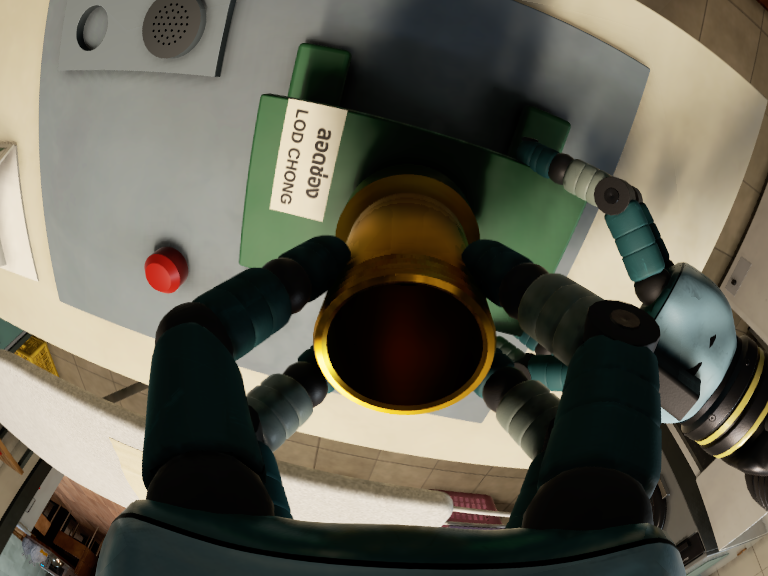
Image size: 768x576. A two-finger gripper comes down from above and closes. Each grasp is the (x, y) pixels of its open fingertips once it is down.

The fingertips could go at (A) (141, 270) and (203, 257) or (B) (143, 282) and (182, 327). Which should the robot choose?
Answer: A

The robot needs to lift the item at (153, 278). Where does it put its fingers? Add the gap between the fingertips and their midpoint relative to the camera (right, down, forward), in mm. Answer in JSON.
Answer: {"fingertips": [[150, 241], [191, 290]], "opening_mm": 63, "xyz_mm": [-205, -21, 326]}

